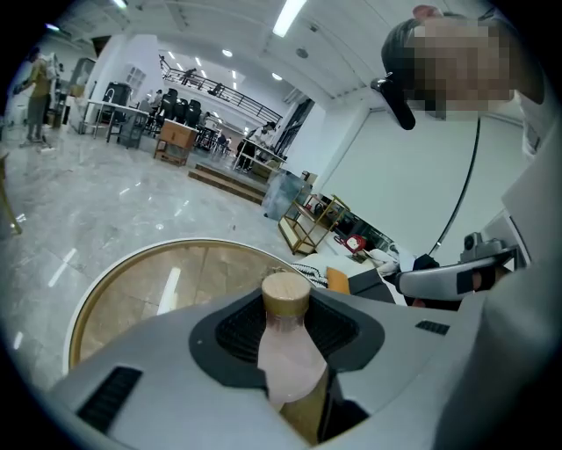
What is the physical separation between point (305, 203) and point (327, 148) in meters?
1.103

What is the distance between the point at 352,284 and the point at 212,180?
2.348 m

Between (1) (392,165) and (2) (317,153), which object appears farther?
(2) (317,153)

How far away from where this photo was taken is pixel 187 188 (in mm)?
1503

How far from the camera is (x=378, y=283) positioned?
2.473 feet

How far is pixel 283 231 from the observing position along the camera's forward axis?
1794 millimetres

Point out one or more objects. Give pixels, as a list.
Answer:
- container (286, 352)

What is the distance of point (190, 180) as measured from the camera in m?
1.763

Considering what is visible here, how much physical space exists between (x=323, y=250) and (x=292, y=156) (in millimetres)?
2638

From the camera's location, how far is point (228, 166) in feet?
9.813

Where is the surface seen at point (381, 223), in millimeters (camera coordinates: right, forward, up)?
(1060, 1238, 9)

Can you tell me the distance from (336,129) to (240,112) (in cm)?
511.6

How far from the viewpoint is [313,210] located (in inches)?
80.89

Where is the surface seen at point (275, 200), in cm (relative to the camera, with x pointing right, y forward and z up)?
(-11.2, 199.2, 35.9)

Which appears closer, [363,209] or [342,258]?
[342,258]

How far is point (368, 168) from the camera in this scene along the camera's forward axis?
150.6 cm

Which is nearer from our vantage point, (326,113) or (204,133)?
(326,113)

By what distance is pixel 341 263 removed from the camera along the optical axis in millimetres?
996
